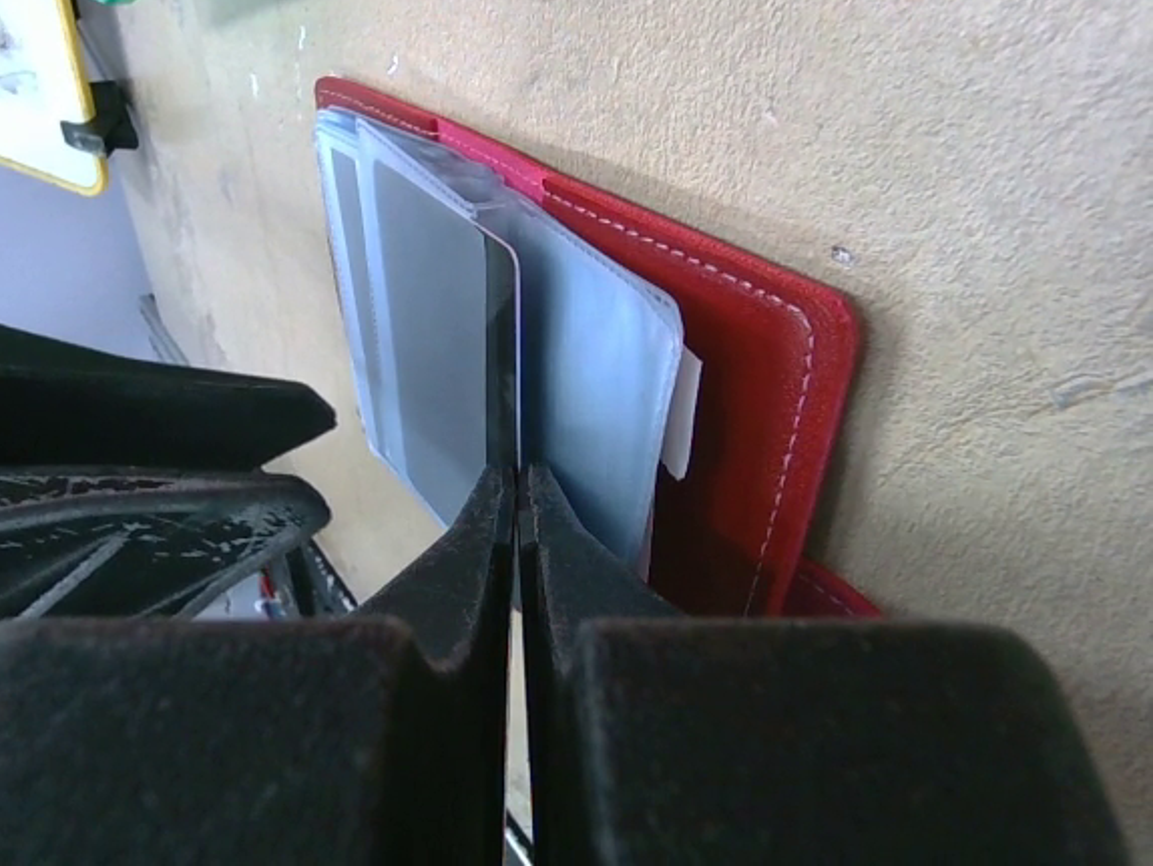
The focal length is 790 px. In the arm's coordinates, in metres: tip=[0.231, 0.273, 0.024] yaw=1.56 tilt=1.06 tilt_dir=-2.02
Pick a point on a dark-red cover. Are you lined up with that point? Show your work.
Dark-red cover: pixel (772, 332)
Spot straight below the gripper: (578, 455)
Error right in the image ≈ 0.044 m
Error up in the image ≈ 0.044 m
Image right, in the arm's axes = (cos(yaw), sin(yaw)) = (cos(1.56), sin(1.56)) = (0.011, 1.000)
Image up, in the arm's axes = (-sin(yaw), cos(yaw)) = (-1.000, 0.011)
Move = error right × image right + error up × image up = 0.044 × (0.011, 1.000) + 0.044 × (-1.000, 0.011) = (-0.044, 0.044) m
Target = tip + move = (0.231, 0.273) + (-0.044, 0.044) = (0.187, 0.317) m
Length of the move = √((-0.044)² + 0.044²) = 0.062 m
Lined up (within 0.02 m)? 0.062 ≥ 0.02, so no
